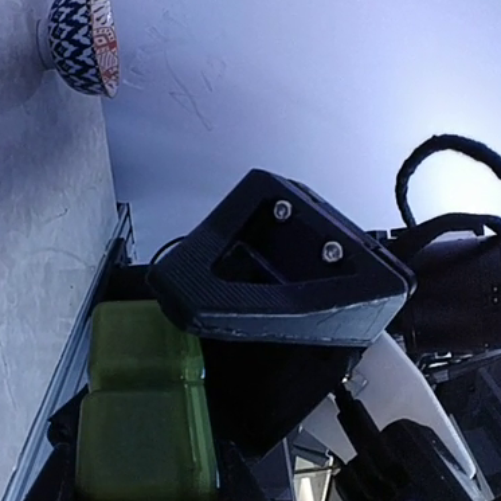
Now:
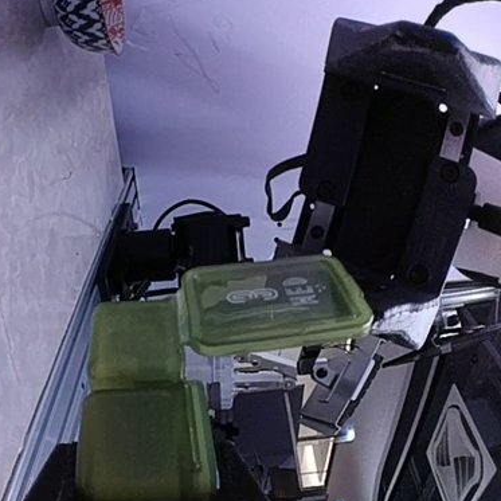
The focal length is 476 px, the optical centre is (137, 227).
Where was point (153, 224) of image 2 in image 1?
[149, 259]
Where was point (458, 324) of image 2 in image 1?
[448, 354]
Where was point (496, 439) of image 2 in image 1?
[494, 468]
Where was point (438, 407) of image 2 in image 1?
hidden
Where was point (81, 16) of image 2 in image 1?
[77, 62]
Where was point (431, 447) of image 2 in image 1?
hidden
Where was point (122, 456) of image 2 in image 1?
on the gripper
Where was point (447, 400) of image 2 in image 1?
hidden
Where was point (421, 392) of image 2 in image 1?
hidden
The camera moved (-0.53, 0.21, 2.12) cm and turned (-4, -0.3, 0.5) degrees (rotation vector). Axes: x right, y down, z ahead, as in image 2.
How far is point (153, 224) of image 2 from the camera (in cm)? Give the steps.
In image 1: (149, 259)
Lens distortion: small
With the camera's turn undone = (149, 259) rotated by (4, 0.3, -0.5) degrees = (152, 226)
Shift in y = 226 − 224 = 2 px, too small to triangulate
Depth by eye ≈ 78.8 cm
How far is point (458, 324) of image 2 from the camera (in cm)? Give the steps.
In image 1: (448, 354)
Lens distortion: too large to triangulate
Depth by eye ≈ 75.5 cm
